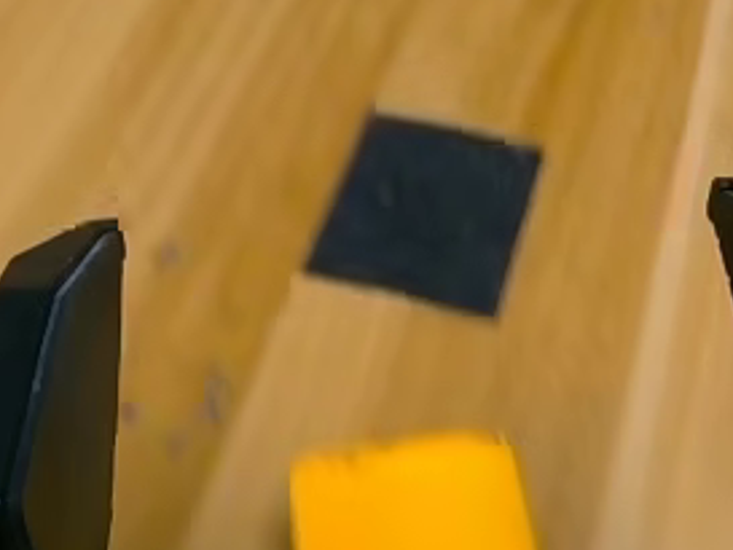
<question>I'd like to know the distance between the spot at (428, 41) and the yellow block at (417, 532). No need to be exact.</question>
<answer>They're about 0.16 meters apart.</answer>
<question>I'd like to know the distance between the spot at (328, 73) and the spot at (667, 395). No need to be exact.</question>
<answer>They're about 0.13 meters apart.</answer>
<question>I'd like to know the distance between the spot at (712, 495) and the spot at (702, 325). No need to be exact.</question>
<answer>They're about 0.04 meters apart.</answer>
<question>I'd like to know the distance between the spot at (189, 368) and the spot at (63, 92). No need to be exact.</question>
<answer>They're about 0.10 meters apart.</answer>
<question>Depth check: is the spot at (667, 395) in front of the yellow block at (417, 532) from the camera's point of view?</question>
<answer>Nope.</answer>
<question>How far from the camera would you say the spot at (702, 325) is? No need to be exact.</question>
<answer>The depth is 0.25 meters.</answer>
